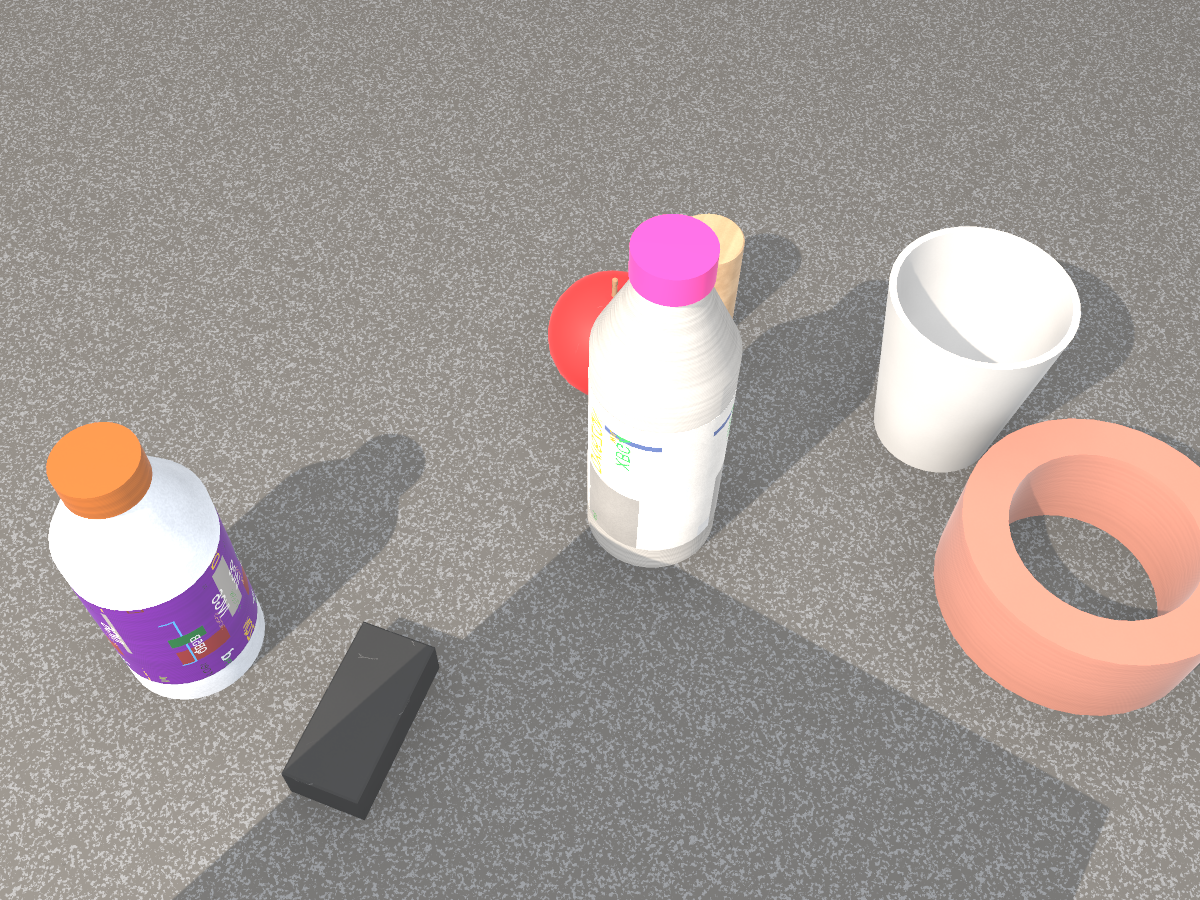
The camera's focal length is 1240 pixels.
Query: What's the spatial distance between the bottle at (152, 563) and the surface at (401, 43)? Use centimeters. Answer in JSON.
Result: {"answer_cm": 41.6}
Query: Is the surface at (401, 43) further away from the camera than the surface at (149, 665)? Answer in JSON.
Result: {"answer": true}
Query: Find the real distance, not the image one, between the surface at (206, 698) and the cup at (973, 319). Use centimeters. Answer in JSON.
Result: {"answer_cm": 36.7}
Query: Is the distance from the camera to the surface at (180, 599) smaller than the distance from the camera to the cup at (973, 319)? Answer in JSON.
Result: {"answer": true}
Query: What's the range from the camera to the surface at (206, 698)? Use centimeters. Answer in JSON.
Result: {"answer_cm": 49.5}
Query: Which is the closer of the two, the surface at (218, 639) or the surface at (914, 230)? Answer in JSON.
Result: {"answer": "surface at (218, 639)"}
